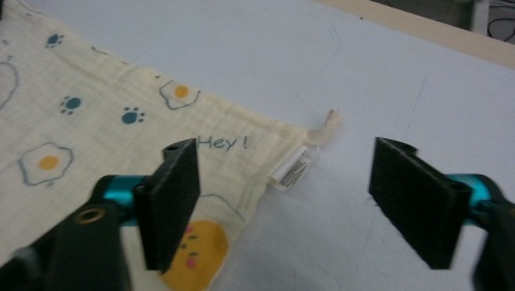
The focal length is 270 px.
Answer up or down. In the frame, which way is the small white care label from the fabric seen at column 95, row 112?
down
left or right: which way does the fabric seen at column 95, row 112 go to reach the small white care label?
right
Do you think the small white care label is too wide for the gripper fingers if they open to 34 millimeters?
no
